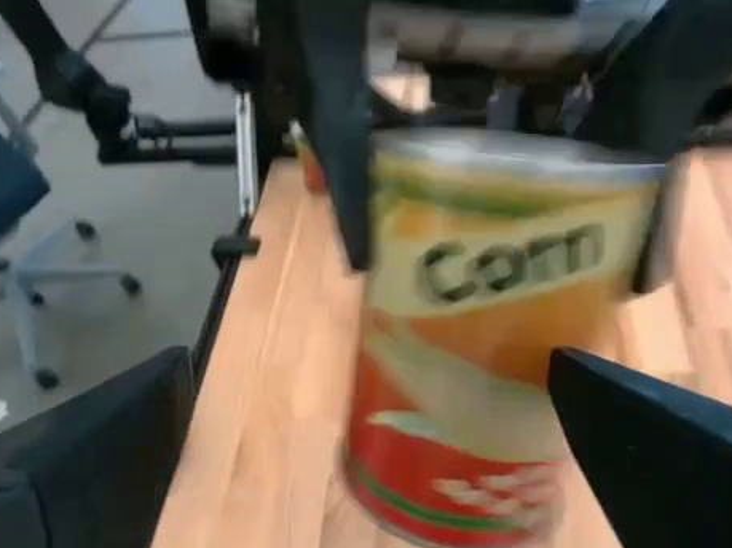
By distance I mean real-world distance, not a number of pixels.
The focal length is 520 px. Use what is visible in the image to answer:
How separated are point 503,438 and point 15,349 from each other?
1920 mm

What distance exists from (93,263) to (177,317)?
45.8cm

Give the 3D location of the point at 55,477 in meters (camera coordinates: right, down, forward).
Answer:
(-0.036, 0.023, 0.057)

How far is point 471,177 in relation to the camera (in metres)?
0.099

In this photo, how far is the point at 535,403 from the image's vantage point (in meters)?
0.114

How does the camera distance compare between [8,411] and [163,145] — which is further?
[8,411]

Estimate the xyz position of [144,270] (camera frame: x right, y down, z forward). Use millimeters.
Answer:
(-781, -14, 1766)

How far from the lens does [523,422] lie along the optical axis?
0.115m

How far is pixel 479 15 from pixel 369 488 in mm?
137

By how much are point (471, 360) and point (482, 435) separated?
0.060 ft

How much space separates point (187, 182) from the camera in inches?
79.67

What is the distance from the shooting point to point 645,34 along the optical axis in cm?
15.3

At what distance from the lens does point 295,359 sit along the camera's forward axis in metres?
0.538

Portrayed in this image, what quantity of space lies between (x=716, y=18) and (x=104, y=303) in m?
1.846

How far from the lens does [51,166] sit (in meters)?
2.195

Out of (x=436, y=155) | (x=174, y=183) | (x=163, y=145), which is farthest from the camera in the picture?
(x=174, y=183)

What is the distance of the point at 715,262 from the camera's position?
0.560 m

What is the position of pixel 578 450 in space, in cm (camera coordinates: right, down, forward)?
(3.9, 3.3, 10.0)

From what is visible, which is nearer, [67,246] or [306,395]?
[306,395]

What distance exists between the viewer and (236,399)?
1.698ft

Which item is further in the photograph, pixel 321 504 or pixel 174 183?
pixel 174 183

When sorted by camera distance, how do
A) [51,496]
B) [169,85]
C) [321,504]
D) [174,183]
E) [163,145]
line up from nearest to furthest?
1. [51,496]
2. [321,504]
3. [163,145]
4. [174,183]
5. [169,85]

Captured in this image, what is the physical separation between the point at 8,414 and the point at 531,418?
1.791 m
